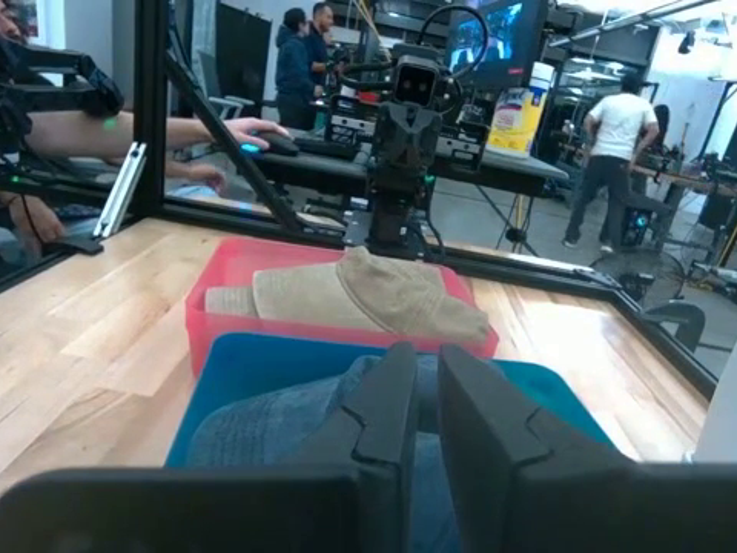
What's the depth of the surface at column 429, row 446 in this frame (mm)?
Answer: 244 millimeters
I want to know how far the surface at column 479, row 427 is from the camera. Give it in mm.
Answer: 74 millimeters
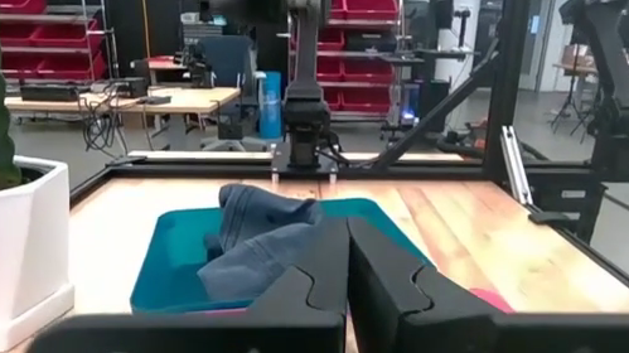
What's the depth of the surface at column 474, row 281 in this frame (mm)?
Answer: 456 millimeters
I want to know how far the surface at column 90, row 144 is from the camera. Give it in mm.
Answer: 1997 millimeters
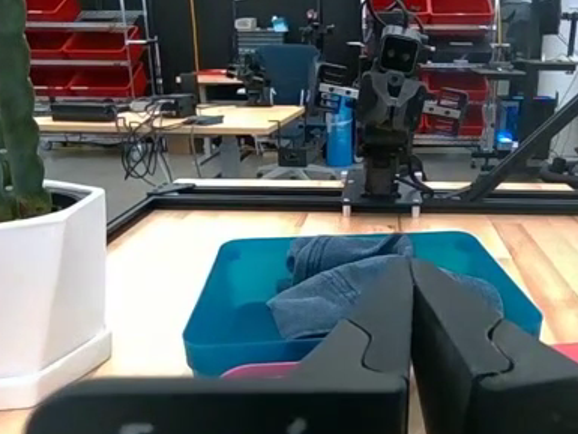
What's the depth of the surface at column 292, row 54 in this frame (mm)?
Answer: 2654 millimeters
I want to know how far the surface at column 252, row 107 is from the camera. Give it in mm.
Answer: 2657 millimeters
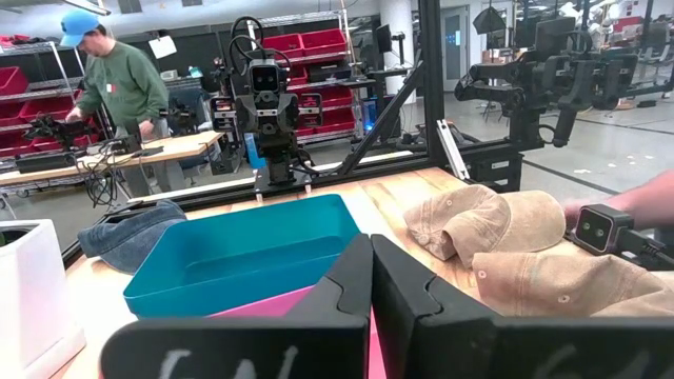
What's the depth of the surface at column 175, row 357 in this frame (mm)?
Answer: 35 millimeters
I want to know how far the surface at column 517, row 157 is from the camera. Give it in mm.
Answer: 821 millimeters
